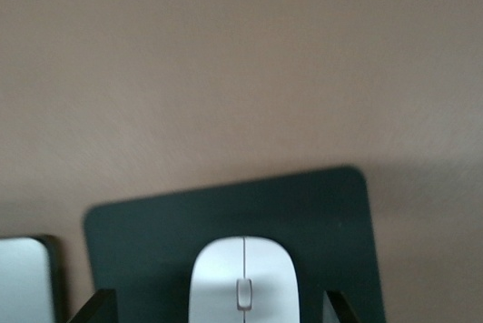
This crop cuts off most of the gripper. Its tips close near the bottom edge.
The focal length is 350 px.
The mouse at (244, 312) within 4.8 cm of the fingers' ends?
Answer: yes
